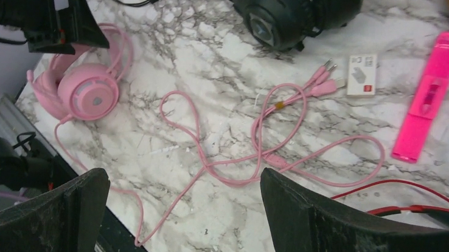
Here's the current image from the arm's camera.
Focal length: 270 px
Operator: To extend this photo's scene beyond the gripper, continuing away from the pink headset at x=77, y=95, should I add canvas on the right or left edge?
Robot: Right
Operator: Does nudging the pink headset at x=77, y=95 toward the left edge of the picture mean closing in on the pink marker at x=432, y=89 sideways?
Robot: No
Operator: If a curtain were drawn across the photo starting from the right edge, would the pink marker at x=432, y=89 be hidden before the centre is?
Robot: Yes
